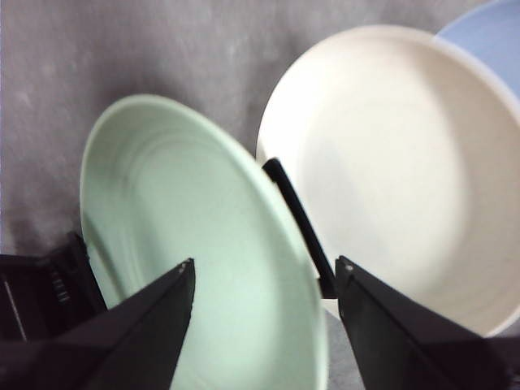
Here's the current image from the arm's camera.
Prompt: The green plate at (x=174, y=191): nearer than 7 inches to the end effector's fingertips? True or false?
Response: true

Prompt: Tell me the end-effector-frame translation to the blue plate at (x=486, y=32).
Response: right 6.8 inches, then up 3.6 inches, then forward 8.0 inches

